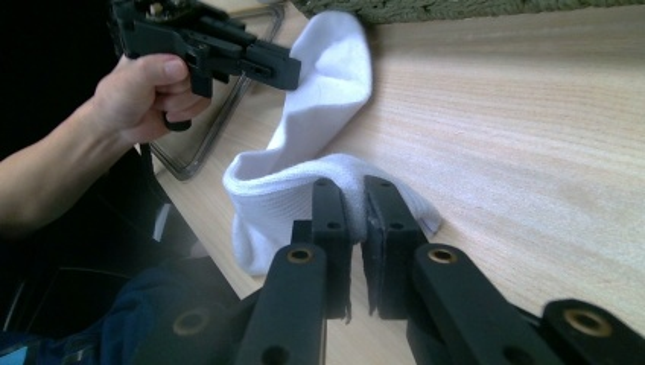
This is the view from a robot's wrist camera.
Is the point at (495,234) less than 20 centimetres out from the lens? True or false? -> true
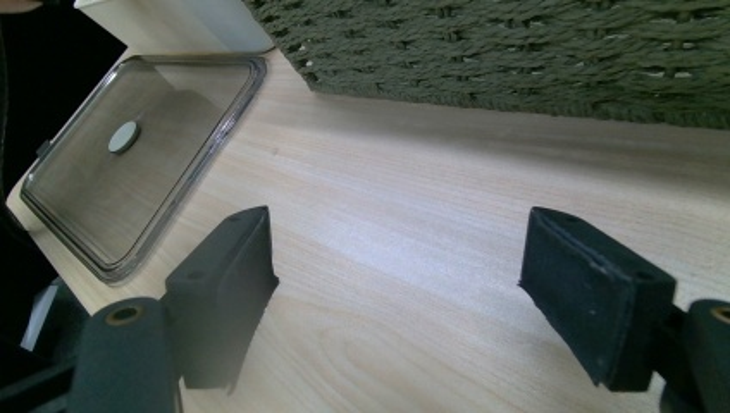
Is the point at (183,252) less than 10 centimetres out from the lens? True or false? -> false
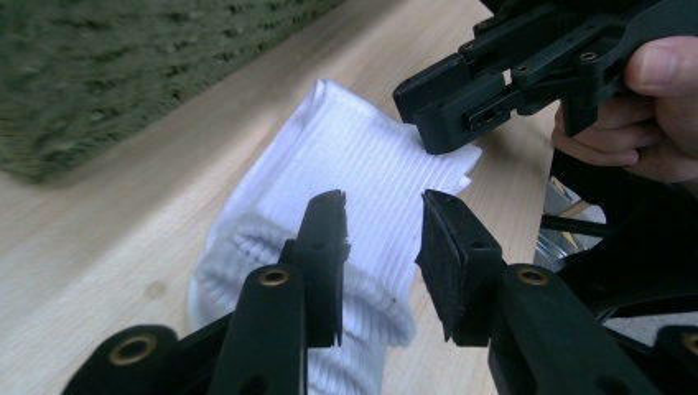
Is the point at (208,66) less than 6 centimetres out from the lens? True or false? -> false
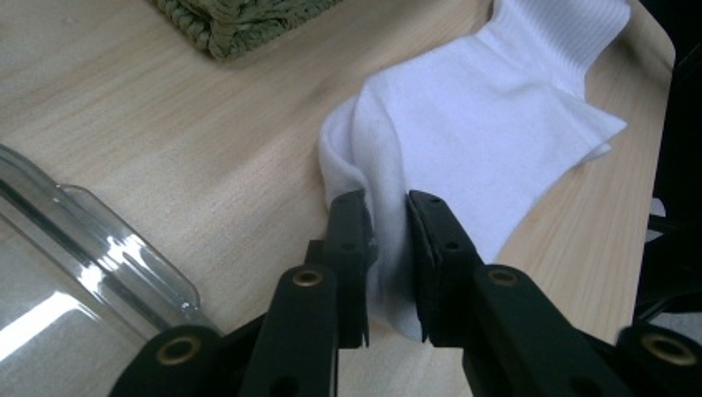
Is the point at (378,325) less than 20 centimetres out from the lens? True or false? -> true
